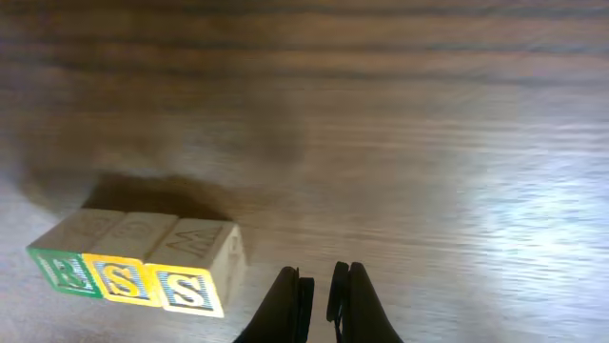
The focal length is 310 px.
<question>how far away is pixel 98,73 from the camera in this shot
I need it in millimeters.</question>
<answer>124 mm</answer>
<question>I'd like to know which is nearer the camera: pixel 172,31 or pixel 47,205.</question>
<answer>pixel 172,31</answer>
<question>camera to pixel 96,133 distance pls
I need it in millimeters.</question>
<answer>139 mm</answer>
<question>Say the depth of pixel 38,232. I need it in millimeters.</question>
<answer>184 mm</answer>
